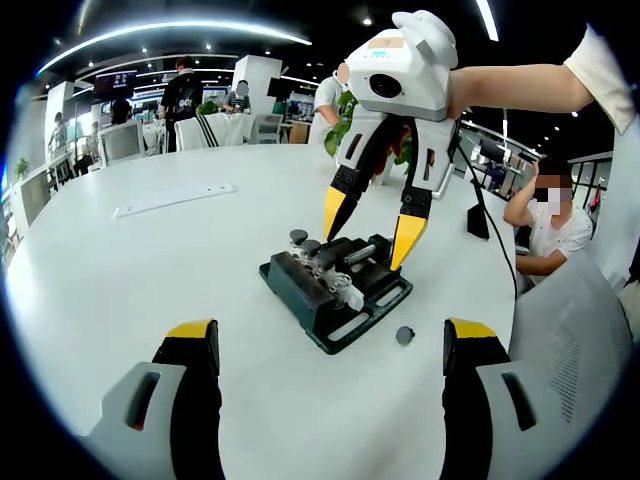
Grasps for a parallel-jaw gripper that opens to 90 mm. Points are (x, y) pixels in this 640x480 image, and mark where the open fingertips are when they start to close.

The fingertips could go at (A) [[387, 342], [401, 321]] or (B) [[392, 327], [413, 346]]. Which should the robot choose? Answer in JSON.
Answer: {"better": "B", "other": "slips"}

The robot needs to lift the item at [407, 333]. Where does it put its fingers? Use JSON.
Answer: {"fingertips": [[386, 351], [418, 324]]}

